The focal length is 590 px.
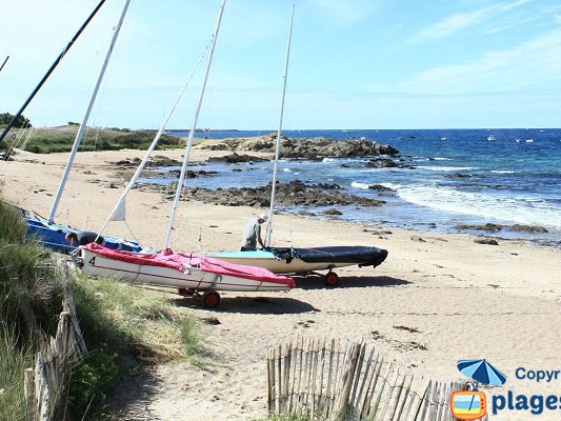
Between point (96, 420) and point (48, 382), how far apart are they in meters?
1.07

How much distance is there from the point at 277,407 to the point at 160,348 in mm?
2402

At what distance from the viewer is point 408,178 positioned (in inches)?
2138

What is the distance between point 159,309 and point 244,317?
2.63m

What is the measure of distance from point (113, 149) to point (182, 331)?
238ft

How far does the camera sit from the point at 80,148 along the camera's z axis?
70.0 metres

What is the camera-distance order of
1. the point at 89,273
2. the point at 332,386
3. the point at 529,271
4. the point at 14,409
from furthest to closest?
the point at 529,271
the point at 89,273
the point at 332,386
the point at 14,409

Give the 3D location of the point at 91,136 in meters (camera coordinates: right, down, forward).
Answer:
(-24.67, -9.66, 76.52)

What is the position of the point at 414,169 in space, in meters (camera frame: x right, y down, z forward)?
(14.69, -4.45, 64.26)

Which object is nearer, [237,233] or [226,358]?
[226,358]

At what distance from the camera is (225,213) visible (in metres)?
31.0

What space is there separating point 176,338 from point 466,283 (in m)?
10.8

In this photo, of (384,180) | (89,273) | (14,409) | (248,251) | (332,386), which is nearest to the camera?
(14,409)

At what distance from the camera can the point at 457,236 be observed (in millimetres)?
26202

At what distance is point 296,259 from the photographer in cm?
1565

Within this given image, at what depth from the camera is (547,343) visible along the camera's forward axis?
39.0 ft

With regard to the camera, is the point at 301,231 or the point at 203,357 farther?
the point at 301,231

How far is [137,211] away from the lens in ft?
96.3

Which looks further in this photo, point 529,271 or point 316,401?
point 529,271

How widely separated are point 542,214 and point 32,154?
165ft

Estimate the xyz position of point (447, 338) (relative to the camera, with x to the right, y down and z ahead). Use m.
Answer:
(3.38, 2.59, 11.82)

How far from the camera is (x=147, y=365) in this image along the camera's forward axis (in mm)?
8203

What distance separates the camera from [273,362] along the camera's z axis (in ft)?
23.3
